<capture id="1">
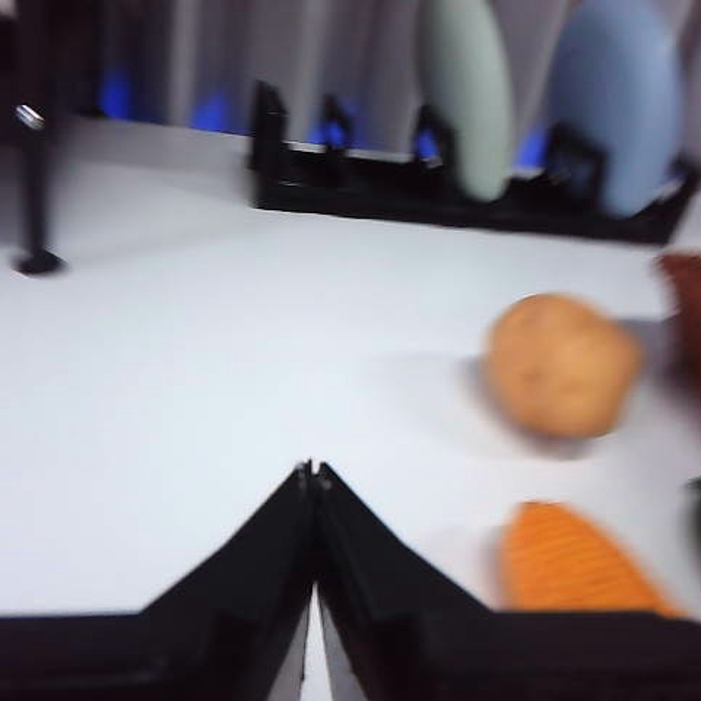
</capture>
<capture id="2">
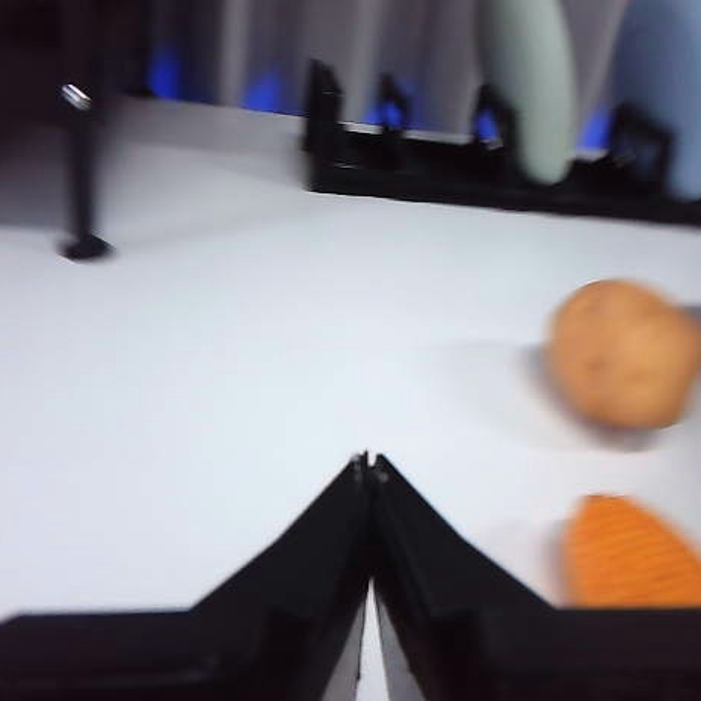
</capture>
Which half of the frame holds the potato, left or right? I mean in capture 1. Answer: Right.
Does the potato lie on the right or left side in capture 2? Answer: Right.
